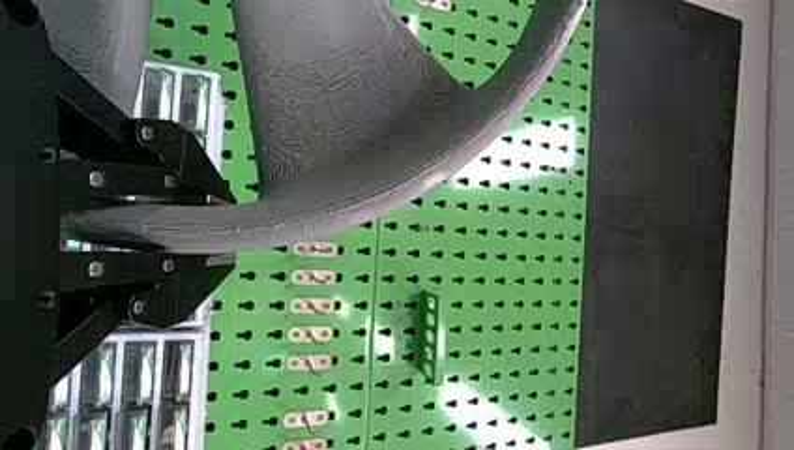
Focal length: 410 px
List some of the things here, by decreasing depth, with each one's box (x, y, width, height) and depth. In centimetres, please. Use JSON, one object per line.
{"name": "black flat panel", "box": [577, 0, 165, 446], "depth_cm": 108.5}
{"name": "green terminal block", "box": [416, 291, 30, 95], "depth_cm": 73.3}
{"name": "beige oval connector plate", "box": [292, 242, 47, 17], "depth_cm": 71.4}
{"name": "green perforated board", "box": [152, 0, 442, 450], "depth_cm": 69.8}
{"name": "beige oval connector plate", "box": [283, 411, 47, 18], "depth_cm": 69.8}
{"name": "beige oval connector plate", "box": [290, 270, 47, 15], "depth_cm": 69.7}
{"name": "beige oval connector plate", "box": [287, 326, 46, 17], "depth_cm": 69.6}
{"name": "beige oval connector plate", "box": [290, 298, 49, 17], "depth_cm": 69.5}
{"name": "beige oval connector plate", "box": [287, 354, 46, 17], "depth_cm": 69.5}

